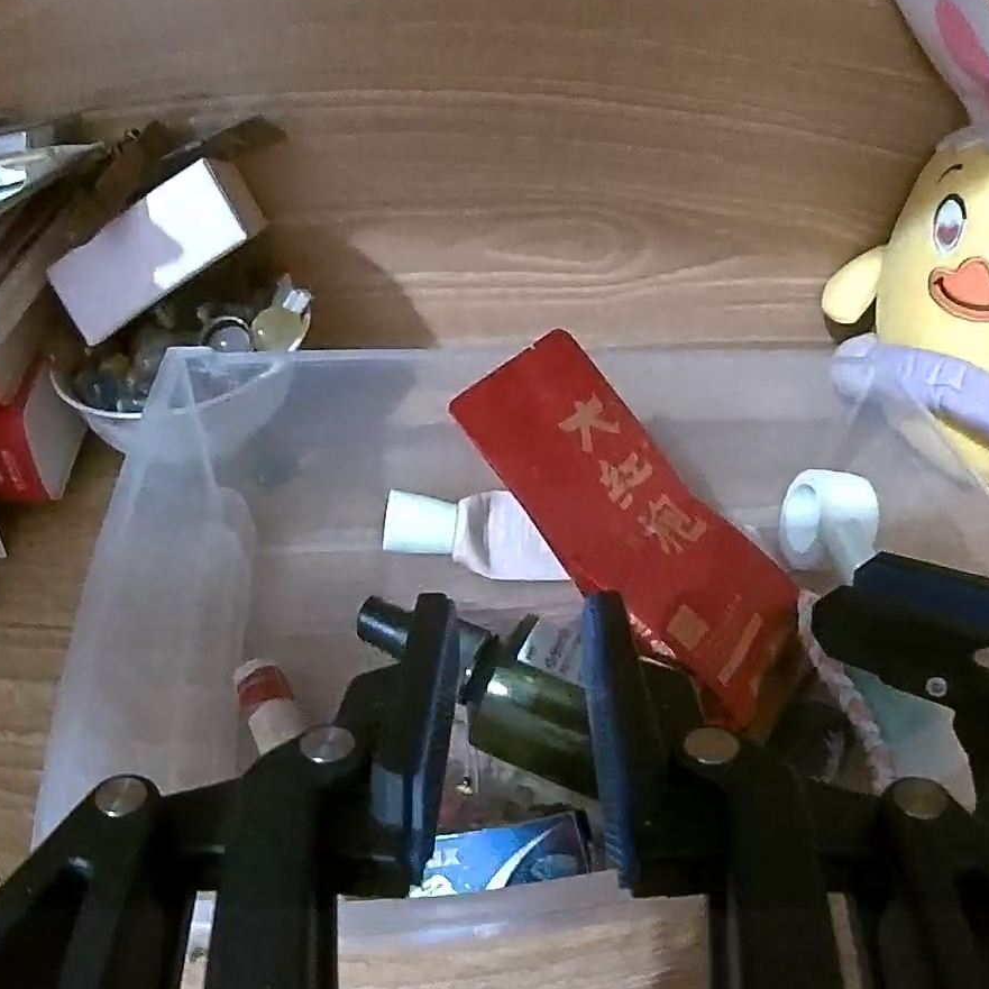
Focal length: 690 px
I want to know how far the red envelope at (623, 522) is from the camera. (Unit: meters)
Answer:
0.198 m
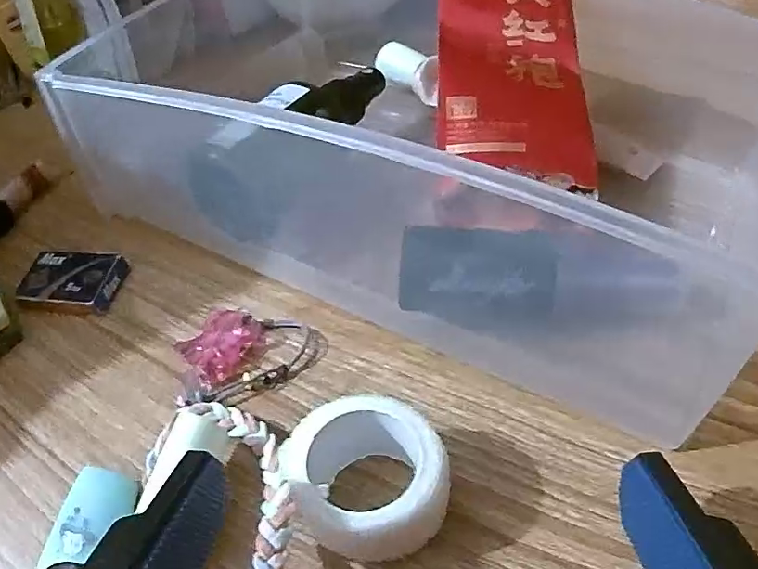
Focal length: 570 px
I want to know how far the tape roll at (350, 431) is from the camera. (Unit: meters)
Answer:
0.141 m
